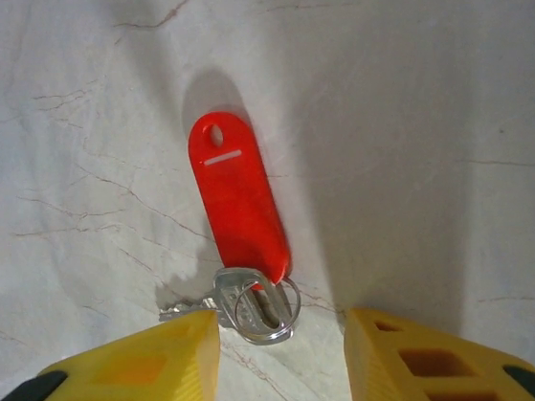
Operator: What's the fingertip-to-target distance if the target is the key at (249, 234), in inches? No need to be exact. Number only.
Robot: 1
